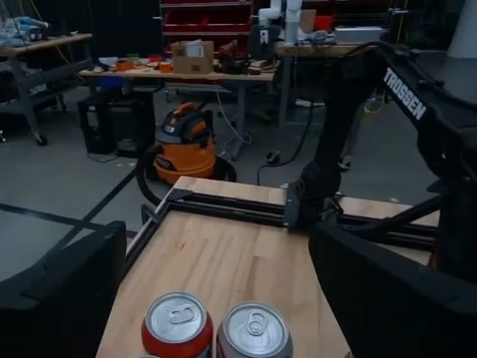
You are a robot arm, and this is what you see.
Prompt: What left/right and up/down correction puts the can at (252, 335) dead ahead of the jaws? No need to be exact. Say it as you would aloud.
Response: Four centimetres right, fifteen centimetres down.

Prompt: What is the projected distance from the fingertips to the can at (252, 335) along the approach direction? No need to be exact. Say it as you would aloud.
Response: Eleven centimetres.

